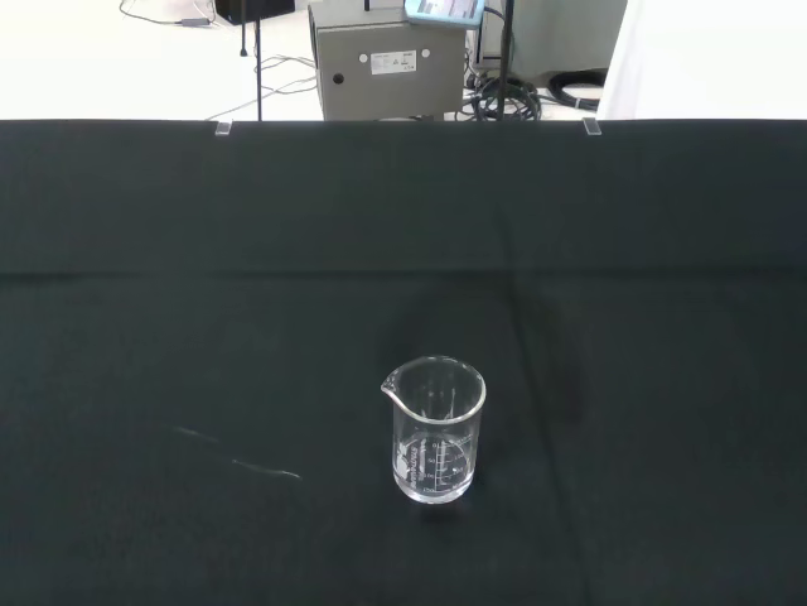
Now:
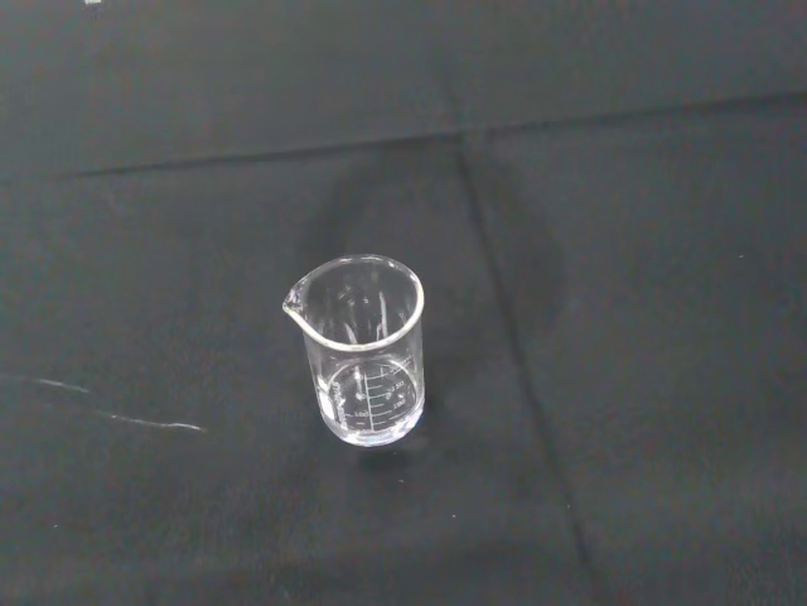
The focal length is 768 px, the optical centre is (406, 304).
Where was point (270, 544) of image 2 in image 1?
[351, 569]
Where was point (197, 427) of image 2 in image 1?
[297, 475]
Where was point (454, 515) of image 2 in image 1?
[492, 563]
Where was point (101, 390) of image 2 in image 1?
[225, 441]
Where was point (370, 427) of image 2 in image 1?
[433, 487]
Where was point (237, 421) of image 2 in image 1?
[328, 474]
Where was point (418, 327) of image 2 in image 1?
[478, 414]
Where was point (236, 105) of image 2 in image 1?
[334, 231]
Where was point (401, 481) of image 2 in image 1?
[453, 533]
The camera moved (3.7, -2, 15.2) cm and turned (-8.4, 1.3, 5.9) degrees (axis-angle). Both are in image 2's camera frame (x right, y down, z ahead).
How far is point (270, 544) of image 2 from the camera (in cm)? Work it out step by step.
Match in image 1: (351, 569)
Lens distortion: small
Without the rotation = (351, 569) rotated by (8.4, -1.3, -5.9) degrees = (357, 454)
Disparity in y = 454 − 544 = -90 px
Pixels from centre = 454 − 304 = 150 px
Depth = (focal length × move down − pixels from centre × move ahead) / disparity = (768 × (-2) − 150 × 15.2) / (-90) = (-1536 − 2280) / (-90) = -3816 / (-90) = 42.4 cm
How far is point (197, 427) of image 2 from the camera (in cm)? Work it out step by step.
Match in image 1: (297, 475)
Lens distortion: small
Without the rotation = (297, 475) rotated by (8.4, -1.3, -5.9) degrees = (294, 371)
Disparity in x = 294 − 197 = 97 px
Pixels from centre = 294 − 406 = -112 px
Depth = (focal length × move right − pixels from centre × move ahead) / disparity = (768 × 3.7 − (-112) × 15.2) / 97 = (2841.6 − (-1702.4)) / 97 = 4544 / 97 = 46.8 cm
